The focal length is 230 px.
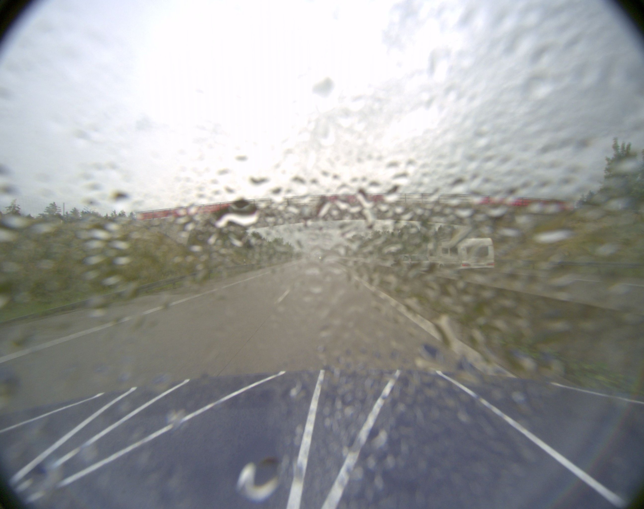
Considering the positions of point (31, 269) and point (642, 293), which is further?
point (31, 269)

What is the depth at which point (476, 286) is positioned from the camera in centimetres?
1073

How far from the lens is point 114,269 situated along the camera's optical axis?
1397 cm

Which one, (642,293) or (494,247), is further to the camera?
(494,247)

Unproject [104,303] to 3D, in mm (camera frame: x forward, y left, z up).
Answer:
(8536, 8255, -1746)

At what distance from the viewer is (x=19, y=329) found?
19.3ft

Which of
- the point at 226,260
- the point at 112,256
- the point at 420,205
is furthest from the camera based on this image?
the point at 226,260

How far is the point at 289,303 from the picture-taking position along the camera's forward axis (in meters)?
7.76

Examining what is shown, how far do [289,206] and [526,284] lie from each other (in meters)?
22.1

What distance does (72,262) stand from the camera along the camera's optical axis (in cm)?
1249

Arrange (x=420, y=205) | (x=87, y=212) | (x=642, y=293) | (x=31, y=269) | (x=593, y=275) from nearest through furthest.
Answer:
(x=642, y=293) < (x=31, y=269) < (x=593, y=275) < (x=420, y=205) < (x=87, y=212)

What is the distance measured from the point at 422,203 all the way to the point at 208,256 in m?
26.9

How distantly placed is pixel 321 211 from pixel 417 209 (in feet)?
36.8

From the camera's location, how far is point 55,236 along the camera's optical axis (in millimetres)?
13742

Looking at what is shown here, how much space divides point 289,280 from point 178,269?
10376 mm

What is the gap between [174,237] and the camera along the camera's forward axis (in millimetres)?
26591

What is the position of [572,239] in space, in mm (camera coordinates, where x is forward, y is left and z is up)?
(20640, -22778, 1622)

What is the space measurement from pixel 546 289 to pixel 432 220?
67.9 ft

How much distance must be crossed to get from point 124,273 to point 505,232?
39.1 m

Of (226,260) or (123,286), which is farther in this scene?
(226,260)

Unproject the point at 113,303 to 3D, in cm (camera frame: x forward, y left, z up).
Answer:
(850, 787, -173)

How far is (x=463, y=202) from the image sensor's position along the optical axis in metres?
26.7

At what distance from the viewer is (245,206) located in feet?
87.2
